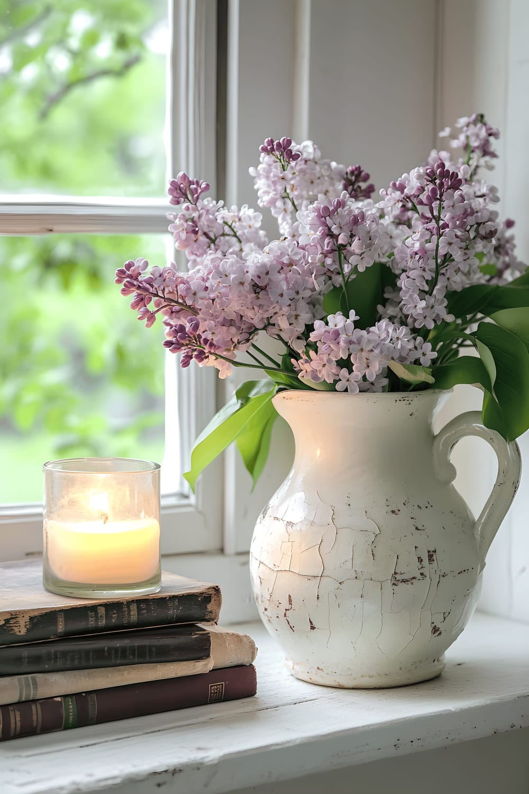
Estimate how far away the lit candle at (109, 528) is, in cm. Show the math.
Edges: (100, 458), (100, 597)
Physical size ≈ 9.6 cm
Size in the image = 597 − 458 = 139 px
Focal length ≈ 1990 px
Distance from the camera = focal length × physical size ÷ size in the image = 1990 × 9.6 ÷ 139 = 137.4 cm
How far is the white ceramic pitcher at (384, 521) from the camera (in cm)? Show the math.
Edges: (384, 393), (384, 687)
Physical size ≈ 20.4 cm
Size in the image = 687 − 393 = 294 px
Distance from the camera = focal length × physical size ÷ size in the image = 1990 × 20.4 ÷ 294 = 138.1 cm
